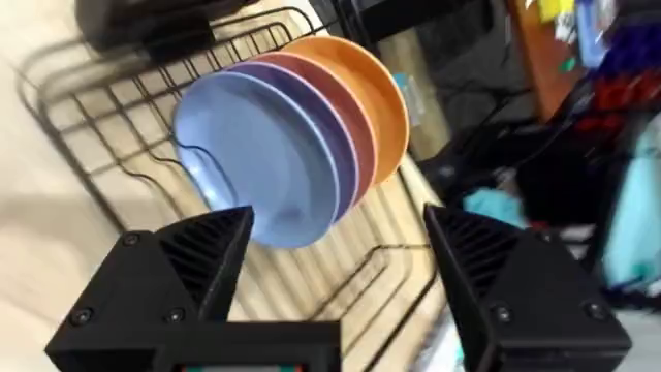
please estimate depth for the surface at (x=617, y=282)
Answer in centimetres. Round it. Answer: From the viewpoint of this photo, the surface at (x=617, y=282) is 162 cm away.
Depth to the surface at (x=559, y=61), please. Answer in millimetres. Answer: The surface at (x=559, y=61) has a depth from the camera of 1498 mm.
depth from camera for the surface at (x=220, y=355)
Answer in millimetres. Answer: The surface at (x=220, y=355) lies at roughly 108 mm from the camera.
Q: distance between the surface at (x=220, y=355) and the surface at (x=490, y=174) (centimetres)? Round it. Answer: Taking depth into account, the surface at (x=220, y=355) and the surface at (x=490, y=174) are 272 cm apart.
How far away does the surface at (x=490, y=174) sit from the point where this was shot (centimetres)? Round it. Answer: The distance from the camera to the surface at (x=490, y=174) is 260 cm.
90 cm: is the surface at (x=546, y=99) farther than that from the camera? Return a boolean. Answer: true
